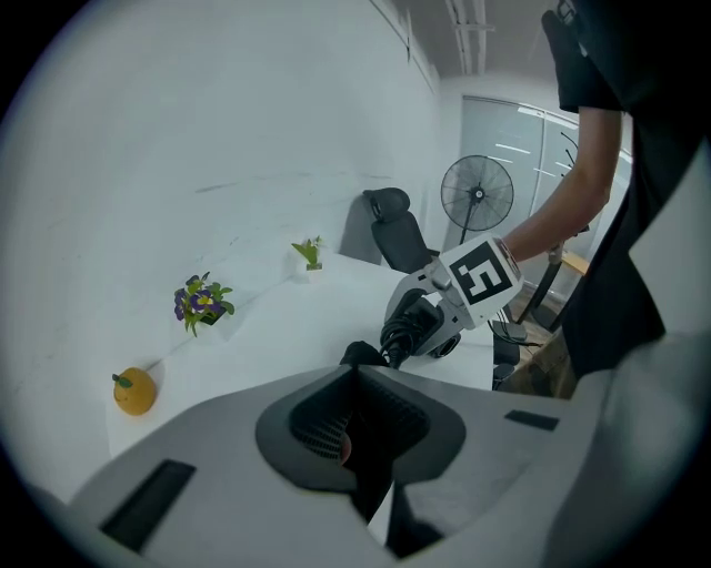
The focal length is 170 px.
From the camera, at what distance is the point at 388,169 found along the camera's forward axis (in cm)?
86.2

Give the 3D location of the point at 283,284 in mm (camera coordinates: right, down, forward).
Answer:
(-223, 1, 513)

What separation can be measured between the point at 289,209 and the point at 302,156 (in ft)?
0.554

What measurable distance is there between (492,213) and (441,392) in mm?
2127

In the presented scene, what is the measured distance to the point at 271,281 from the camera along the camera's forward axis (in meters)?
0.489

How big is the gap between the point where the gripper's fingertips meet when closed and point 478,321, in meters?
0.142

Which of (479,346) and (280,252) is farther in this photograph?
(280,252)

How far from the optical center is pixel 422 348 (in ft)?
0.780

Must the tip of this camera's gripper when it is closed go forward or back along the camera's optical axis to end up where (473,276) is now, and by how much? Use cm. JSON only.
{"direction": "forward", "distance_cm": 4.7}

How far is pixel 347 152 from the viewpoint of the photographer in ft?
1.841

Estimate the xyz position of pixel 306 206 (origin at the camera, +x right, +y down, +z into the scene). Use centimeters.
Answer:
(-15.4, -25.3, 50.6)

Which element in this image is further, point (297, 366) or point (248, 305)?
point (248, 305)

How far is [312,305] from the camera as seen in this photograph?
17.13 inches

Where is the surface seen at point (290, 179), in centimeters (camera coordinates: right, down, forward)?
(-18.2, -30.5, 42.3)

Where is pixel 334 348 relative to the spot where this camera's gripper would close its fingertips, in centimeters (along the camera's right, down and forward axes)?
(-4.6, 7.8, 21.6)

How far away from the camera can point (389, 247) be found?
66.6cm

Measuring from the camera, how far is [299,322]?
38.5cm

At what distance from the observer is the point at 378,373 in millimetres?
96

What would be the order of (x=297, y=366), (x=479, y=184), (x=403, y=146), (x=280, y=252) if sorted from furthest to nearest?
(x=479, y=184) → (x=403, y=146) → (x=280, y=252) → (x=297, y=366)

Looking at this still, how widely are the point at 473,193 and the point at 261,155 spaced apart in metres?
1.936

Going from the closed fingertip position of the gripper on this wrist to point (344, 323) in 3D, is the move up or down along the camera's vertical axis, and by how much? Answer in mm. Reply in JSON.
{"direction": "down", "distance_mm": 38}

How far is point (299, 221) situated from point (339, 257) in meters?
0.226

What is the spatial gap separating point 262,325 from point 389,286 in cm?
36.7

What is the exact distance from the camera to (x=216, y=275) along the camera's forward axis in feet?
1.116

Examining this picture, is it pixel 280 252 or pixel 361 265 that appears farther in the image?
pixel 361 265

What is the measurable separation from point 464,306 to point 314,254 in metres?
0.415

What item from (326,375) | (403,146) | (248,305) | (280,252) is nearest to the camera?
(326,375)
